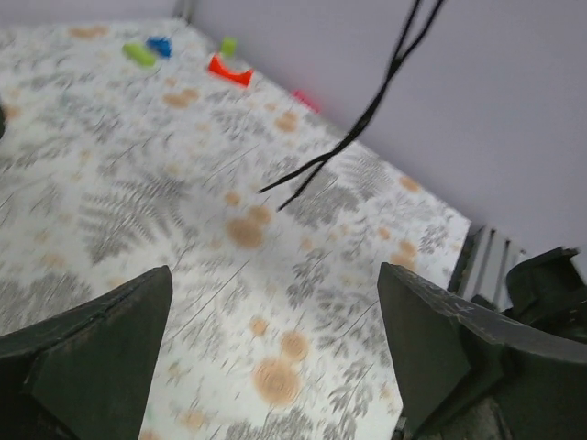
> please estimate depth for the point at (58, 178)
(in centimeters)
Maybe 39 cm.
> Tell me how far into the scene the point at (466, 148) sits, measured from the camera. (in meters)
The camera is 0.67 m from the point at (466, 148).
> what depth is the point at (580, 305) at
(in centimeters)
Roughly 34 cm from the viewpoint.
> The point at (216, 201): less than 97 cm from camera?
Yes
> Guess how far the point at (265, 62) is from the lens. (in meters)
0.79 m from the camera.
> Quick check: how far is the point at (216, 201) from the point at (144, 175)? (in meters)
They're about 0.09 m apart.
